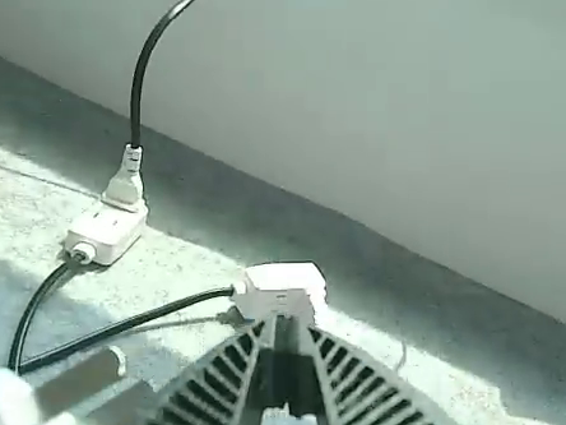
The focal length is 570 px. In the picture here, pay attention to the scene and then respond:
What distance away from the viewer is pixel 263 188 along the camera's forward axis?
0.479 meters

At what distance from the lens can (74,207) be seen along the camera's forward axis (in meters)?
0.379

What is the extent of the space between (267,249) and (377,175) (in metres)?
0.111

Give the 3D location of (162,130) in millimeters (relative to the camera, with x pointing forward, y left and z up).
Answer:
(507, 103, 70)

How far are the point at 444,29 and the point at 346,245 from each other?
0.172m

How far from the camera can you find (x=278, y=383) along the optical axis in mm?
111

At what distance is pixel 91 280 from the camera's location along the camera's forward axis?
12.89 inches

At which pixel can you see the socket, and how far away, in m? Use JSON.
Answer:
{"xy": [282, 286], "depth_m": 0.328}

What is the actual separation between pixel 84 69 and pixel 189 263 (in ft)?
0.789

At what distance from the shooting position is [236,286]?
326 mm

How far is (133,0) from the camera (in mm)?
471

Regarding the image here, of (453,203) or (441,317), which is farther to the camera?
(453,203)

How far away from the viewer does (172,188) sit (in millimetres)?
435

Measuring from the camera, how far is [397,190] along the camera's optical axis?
1.466 ft

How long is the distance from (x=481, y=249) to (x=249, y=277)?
0.681 ft

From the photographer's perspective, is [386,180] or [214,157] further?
[214,157]

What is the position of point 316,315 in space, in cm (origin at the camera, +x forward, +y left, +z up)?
(33.0, -1.9, -5.9)

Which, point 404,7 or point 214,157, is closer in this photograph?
point 404,7
